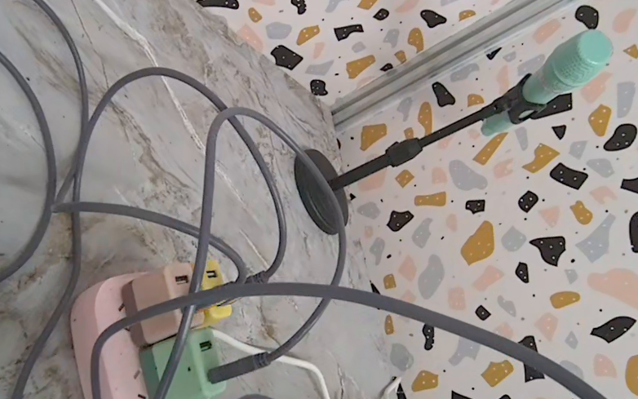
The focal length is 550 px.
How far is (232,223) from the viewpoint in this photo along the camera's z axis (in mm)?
555

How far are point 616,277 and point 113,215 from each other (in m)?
0.595

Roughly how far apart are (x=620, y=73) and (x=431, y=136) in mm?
277

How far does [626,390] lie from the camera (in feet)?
2.173

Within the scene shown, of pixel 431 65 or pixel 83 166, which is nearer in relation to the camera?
pixel 83 166

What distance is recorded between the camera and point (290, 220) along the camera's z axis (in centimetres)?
66.2

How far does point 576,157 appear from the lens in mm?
753

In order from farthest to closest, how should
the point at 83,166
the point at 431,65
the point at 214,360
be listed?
the point at 431,65
the point at 83,166
the point at 214,360

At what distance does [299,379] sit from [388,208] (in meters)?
0.376

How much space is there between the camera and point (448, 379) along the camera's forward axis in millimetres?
764

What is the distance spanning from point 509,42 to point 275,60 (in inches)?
13.78

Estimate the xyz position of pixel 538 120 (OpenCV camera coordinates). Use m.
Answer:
(0.302, -0.103, 0.790)

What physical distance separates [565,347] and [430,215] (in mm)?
242

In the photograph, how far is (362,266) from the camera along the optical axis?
810 mm

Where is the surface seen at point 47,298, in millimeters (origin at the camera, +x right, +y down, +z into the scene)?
(-176, 60, 343)

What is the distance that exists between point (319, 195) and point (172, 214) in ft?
0.910

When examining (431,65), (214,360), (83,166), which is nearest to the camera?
(214,360)

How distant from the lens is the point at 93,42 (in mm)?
470

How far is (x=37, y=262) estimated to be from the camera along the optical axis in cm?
34.6

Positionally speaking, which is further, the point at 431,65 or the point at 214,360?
the point at 431,65

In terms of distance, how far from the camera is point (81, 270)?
0.374 metres

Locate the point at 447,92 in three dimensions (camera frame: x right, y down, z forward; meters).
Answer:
(0.196, -0.155, 0.872)
